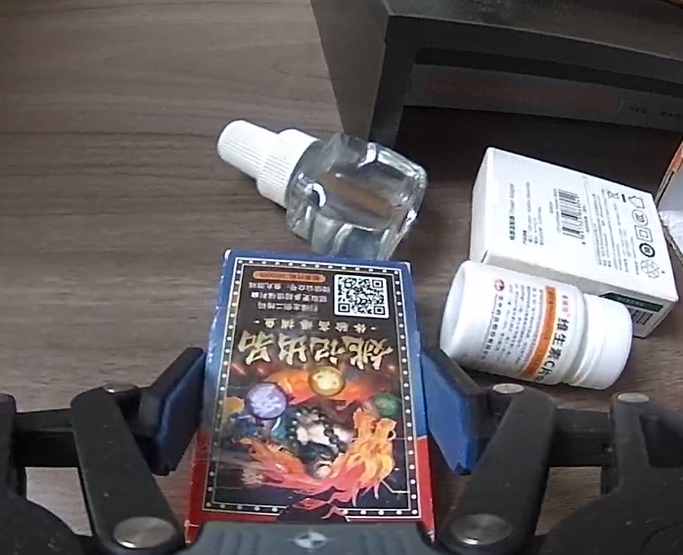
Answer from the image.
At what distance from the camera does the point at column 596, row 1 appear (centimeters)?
22.4 cm.
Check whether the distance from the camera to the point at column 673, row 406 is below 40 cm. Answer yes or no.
Yes.
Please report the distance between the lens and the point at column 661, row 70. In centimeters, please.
20.3 cm.
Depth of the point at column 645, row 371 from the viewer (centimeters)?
18.9 cm.
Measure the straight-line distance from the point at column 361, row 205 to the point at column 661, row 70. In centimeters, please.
14.3 cm.
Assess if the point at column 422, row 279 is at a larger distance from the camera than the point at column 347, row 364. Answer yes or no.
Yes.
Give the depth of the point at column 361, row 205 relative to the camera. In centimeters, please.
19.0 cm.
